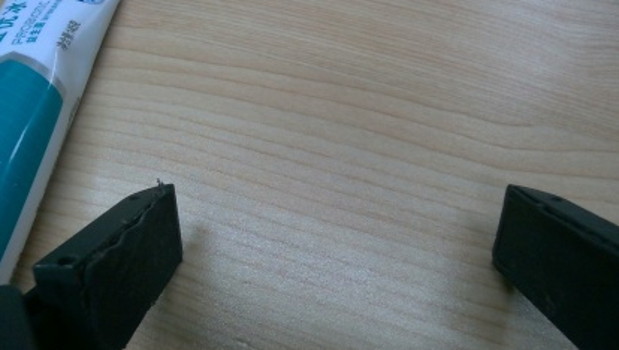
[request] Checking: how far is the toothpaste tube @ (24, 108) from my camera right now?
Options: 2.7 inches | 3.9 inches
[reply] 3.9 inches
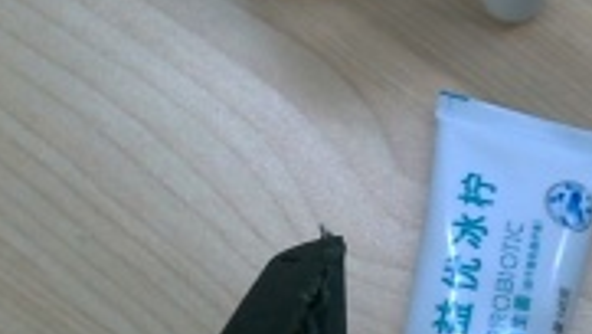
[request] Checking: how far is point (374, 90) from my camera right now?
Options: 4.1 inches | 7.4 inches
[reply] 7.4 inches
